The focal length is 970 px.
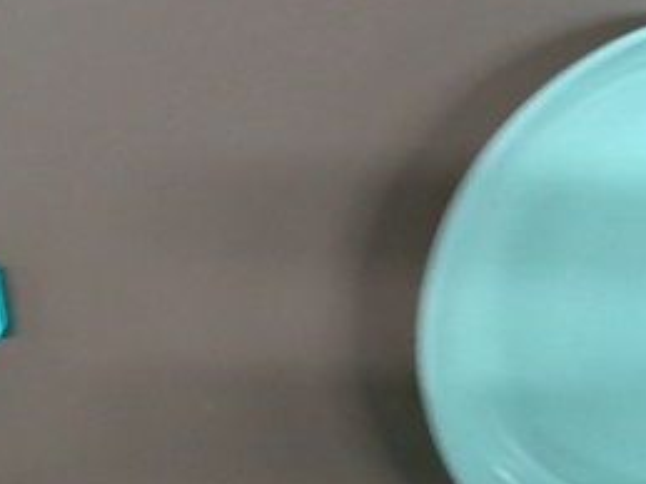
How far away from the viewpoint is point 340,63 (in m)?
0.300

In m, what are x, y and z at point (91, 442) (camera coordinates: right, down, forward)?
(-0.079, 0.068, 0.327)

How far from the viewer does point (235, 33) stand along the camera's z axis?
29.5cm

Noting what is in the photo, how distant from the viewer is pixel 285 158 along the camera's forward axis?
0.306m

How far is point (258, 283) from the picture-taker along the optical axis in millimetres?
316

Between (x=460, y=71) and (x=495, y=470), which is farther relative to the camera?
(x=495, y=470)

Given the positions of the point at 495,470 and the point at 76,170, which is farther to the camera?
the point at 495,470

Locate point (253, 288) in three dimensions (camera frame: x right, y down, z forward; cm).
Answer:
(-2.3, 1.5, 31.7)

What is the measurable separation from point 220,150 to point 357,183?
0.148 ft

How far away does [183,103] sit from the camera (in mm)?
299

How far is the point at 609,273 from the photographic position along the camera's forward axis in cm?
32.0

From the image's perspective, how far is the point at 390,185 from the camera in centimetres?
31.1

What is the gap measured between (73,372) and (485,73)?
0.165m

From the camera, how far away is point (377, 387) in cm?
32.9

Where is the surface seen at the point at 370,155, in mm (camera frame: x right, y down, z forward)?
(15, -28, 308)

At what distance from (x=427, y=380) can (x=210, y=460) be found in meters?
0.083

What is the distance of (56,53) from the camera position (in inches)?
11.48

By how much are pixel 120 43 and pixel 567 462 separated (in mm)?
201

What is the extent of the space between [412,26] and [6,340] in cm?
16.6

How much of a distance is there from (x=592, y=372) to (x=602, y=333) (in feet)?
0.046
